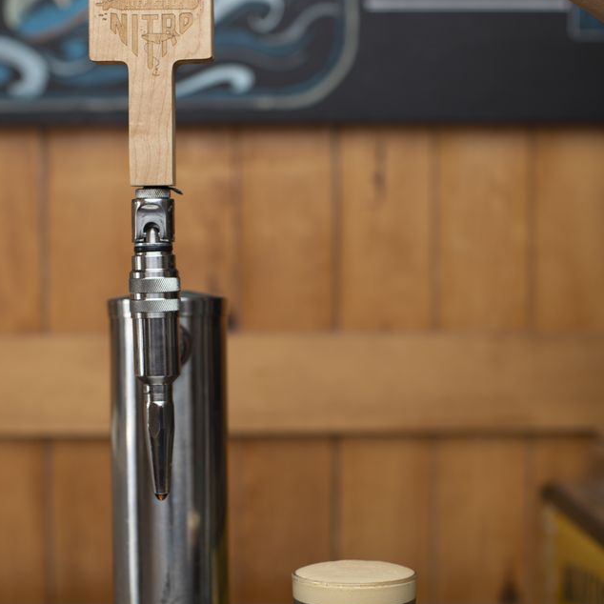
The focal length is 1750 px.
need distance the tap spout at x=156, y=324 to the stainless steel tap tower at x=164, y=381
About 3.5 cm

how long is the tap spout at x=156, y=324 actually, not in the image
About 19.0 cm

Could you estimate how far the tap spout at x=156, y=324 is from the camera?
About 105.2 cm

